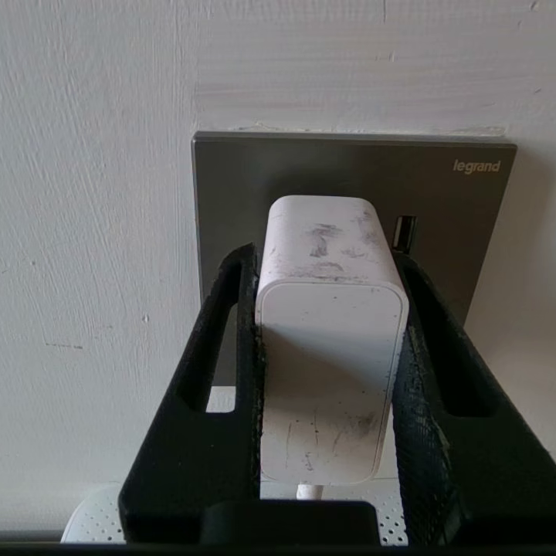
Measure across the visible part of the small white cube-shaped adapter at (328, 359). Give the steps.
True size ≈ 7.0 cm
Edge pixels: (321, 484), (338, 197)
Apparent size = √((338 − 321)² + (484 − 197)²) = 288 px
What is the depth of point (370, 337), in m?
0.101
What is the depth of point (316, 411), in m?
0.110
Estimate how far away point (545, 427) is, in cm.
20.8
